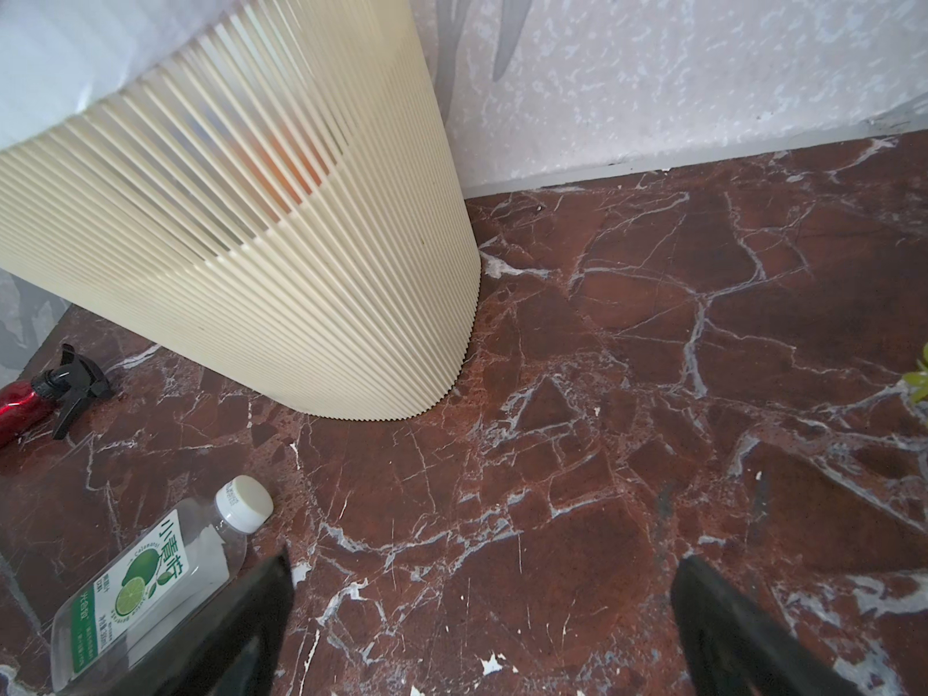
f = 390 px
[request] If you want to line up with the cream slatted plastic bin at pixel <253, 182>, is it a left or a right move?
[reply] left
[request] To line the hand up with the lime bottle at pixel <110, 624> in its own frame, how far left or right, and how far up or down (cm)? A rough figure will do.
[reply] left 25 centimetres, down 19 centimetres
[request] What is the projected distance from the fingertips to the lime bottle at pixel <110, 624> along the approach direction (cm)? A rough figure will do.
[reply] 10 centimetres
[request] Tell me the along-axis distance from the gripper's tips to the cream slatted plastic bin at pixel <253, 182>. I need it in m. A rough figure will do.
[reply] 0.10 metres
